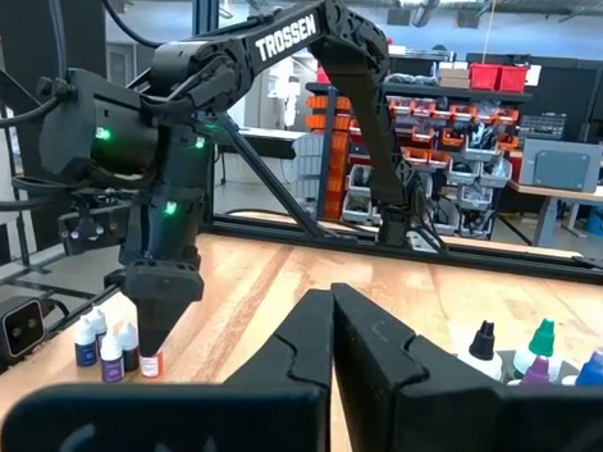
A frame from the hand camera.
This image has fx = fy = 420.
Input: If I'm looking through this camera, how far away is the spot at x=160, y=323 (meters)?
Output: Roughly 0.347 m.
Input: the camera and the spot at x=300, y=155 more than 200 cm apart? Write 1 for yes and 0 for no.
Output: 1
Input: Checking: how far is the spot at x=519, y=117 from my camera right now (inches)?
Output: It's roughly 85.0 in from the lens.
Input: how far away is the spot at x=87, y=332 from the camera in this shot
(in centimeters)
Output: About 37.8 cm from the camera.
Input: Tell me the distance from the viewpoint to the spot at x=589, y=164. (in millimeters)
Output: I'd say 2065 mm.
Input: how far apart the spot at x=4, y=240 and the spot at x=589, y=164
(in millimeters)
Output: Best guess: 3214 mm.
